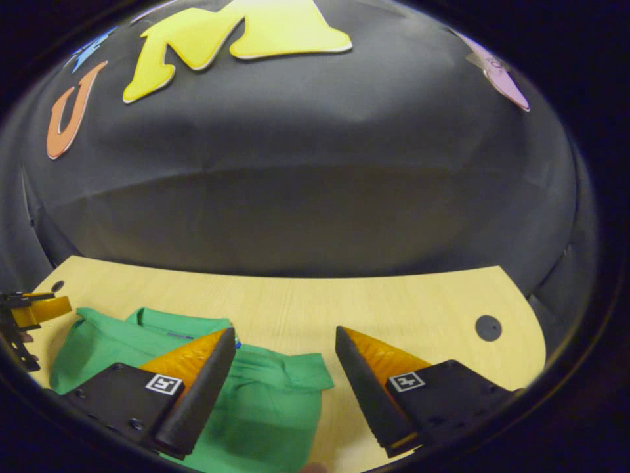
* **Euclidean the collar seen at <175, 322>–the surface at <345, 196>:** 11.0 in
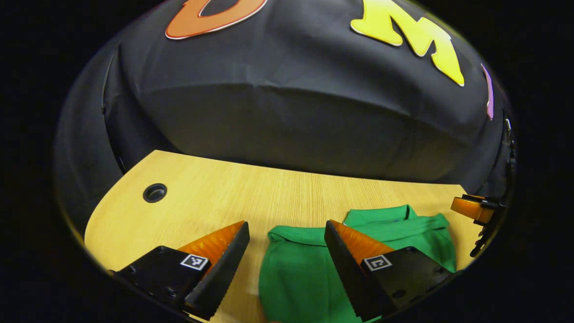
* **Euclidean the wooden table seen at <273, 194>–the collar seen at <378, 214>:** 7.3 in
